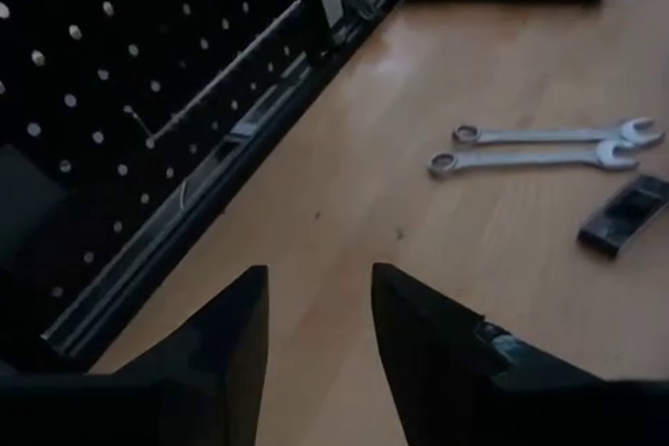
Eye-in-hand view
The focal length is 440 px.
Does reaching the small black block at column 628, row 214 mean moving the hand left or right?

Right.

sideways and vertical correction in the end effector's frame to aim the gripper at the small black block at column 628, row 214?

20.9 cm to the right, 4.2 cm down.

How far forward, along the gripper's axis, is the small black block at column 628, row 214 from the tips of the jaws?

16.0 cm.

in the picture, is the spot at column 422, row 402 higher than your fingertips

No.

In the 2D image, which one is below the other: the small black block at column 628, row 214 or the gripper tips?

The gripper tips.

